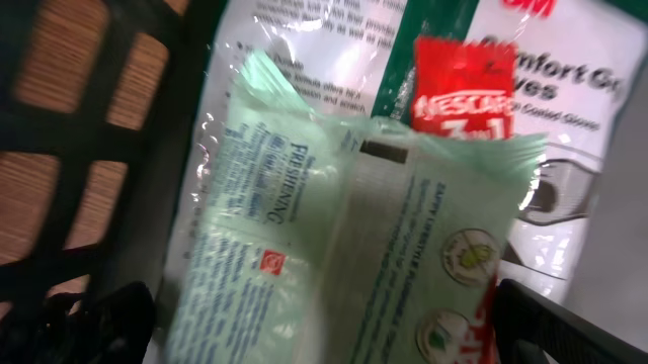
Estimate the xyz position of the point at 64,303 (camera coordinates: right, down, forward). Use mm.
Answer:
(-73, 34, 91)

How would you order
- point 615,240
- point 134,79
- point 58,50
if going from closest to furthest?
point 58,50
point 134,79
point 615,240

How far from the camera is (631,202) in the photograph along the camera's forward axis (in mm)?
117

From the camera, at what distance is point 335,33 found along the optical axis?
0.295 ft

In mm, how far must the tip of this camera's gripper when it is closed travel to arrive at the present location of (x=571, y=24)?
109

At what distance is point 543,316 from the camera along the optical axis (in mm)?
74

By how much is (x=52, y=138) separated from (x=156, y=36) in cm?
3.9

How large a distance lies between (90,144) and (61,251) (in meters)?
0.030

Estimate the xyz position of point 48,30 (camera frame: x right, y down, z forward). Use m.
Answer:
(-0.056, -0.031, 0.066)

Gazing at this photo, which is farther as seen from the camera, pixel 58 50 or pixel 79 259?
pixel 79 259

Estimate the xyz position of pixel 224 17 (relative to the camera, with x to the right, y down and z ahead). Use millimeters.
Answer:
(-28, -45, 90)

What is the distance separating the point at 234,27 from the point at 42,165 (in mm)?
57

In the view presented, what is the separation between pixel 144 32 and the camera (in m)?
0.088

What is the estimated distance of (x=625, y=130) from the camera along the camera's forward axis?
0.115m

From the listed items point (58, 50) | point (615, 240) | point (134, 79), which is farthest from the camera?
point (615, 240)

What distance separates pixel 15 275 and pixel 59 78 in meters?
0.047

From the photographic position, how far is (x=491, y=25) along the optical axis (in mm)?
94

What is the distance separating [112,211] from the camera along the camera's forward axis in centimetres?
9.8

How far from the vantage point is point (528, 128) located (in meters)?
0.096

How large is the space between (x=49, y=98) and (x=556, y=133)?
5.13 inches

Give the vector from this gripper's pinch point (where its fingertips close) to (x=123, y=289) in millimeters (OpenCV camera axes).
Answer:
(-50, -6, -13)

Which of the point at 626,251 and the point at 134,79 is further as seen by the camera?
the point at 626,251

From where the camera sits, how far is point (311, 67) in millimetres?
90

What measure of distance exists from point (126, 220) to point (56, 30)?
0.057 metres

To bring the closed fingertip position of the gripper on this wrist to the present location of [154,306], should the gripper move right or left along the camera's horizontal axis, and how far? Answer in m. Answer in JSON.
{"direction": "left", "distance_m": 0.048}

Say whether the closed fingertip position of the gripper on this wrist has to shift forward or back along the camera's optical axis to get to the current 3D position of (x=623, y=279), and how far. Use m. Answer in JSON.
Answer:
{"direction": "forward", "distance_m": 0.023}

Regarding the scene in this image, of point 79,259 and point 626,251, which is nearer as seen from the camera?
point 79,259
